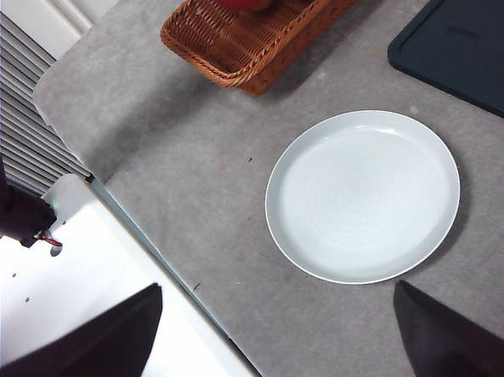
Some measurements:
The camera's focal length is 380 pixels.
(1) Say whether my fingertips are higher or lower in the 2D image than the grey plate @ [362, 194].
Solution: Lower.
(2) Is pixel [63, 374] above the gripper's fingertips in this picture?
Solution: No.
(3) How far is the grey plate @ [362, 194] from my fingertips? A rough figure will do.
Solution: 274 mm.
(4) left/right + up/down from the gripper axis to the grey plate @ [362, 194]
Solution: 84 mm right, 59 mm down.
